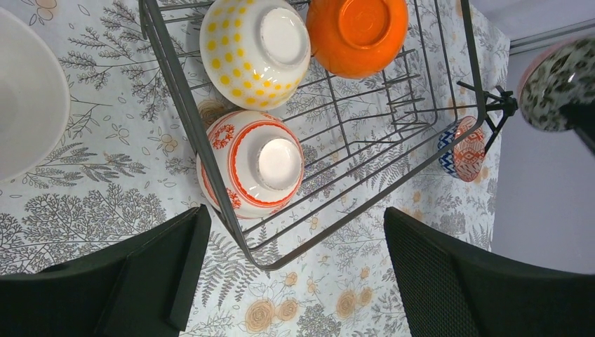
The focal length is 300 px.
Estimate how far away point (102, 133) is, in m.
0.262
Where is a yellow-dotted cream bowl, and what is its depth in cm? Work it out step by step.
Position in the image: (255, 41)
Endpoints: (201, 55), (309, 55)
Span in the image = 309 - 201 = 108 px
Actual span ≈ 10.3 cm
Distance from the camera = focal length × actual span / span in the image = 300 × 10.3 / 108 = 28.6 cm
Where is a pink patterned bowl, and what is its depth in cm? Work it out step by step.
Position in the image: (255, 144)
Endpoints: (243, 111), (278, 210)
Span in the image = √((278 - 243)² + (210 - 111)²) = 105 px
Actual span ≈ 10.1 cm
Distance from the camera = focal length × actual span / span in the image = 300 × 10.1 / 105 = 28.9 cm
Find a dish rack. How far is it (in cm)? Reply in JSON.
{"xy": [405, 123], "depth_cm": 51.4}
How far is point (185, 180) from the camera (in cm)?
30.5
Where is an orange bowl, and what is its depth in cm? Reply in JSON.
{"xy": [356, 27], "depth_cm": 30.9}
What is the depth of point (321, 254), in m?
0.416
